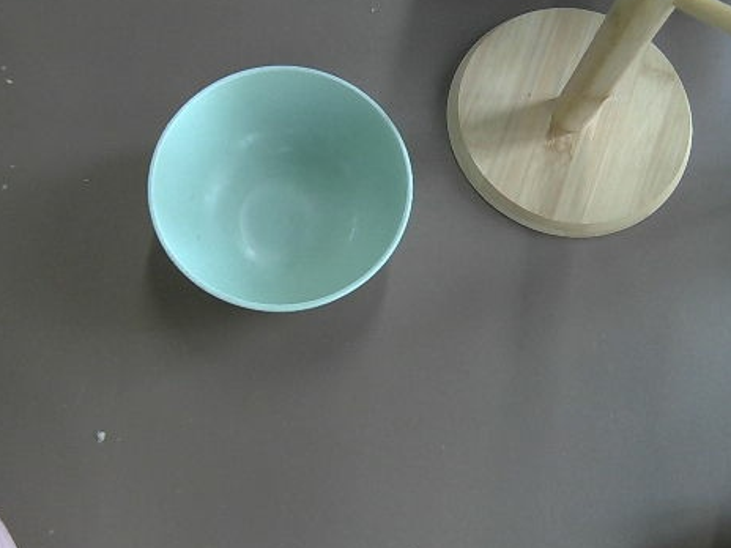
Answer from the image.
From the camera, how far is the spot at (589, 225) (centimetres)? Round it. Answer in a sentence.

The range from the camera to the spot at (589, 225) is 42 centimetres.

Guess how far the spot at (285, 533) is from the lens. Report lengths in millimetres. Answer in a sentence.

In camera coordinates, the spot at (285, 533) has a depth of 381 millimetres.

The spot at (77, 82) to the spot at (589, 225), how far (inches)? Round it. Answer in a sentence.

The Euclidean distance from the spot at (77, 82) to the spot at (589, 225) measures 13 inches.

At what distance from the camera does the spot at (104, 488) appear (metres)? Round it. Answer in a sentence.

From where the picture was taken, the spot at (104, 488) is about 0.38 metres away.

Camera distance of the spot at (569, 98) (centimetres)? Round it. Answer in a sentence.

The camera is separated from the spot at (569, 98) by 41 centimetres.

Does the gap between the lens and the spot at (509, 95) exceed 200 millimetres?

Yes.

